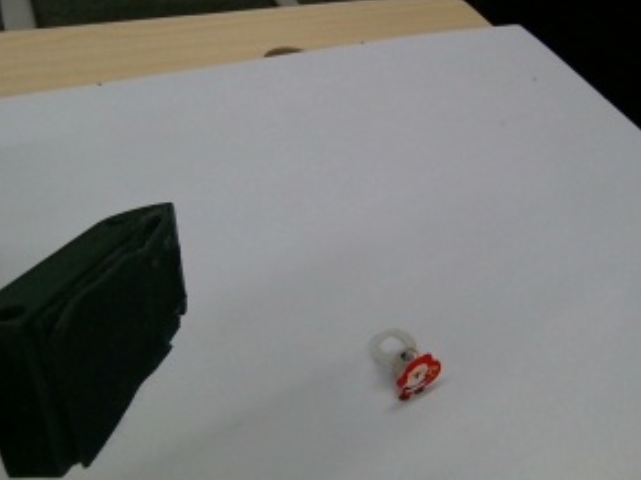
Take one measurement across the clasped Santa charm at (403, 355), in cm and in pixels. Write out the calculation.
Actual size ≈ 3.4 cm
Edge pixels: (388, 330), (424, 388)
Apparent size = √((424 - 388)² + (388 - 330)²) = 68 px
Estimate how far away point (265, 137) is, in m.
0.308
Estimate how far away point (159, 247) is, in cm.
8.2
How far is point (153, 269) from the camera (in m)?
0.080
